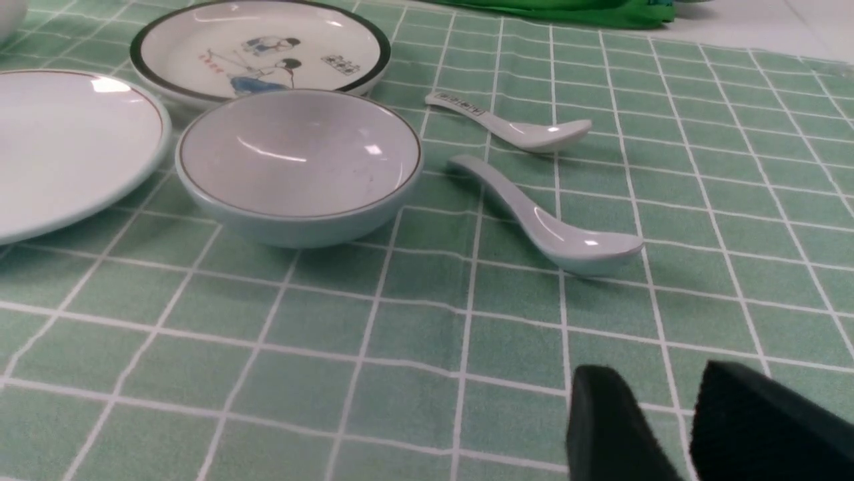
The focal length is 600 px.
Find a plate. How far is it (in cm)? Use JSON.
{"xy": [221, 51], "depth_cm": 48.2}
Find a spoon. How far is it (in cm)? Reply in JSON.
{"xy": [588, 252], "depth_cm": 32.2}
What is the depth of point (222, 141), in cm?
36.0
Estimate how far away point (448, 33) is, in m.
0.562
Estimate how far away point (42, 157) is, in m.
0.367
